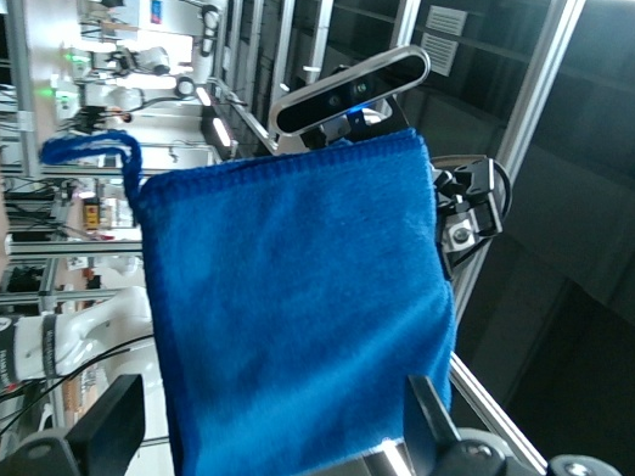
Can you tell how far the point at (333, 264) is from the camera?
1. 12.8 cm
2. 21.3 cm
2

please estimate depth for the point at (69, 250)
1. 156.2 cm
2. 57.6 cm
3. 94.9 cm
1

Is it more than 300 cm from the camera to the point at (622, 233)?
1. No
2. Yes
1

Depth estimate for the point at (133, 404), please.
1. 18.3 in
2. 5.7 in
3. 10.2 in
2

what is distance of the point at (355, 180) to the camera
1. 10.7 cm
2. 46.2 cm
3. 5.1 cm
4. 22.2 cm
4

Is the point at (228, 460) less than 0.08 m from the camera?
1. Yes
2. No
2

